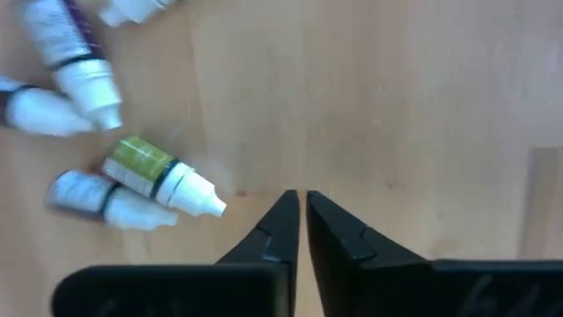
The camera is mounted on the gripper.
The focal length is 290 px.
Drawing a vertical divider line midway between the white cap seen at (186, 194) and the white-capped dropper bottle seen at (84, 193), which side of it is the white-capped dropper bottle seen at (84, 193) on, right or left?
left

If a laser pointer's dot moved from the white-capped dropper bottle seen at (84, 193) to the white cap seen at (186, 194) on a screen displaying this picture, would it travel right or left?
right

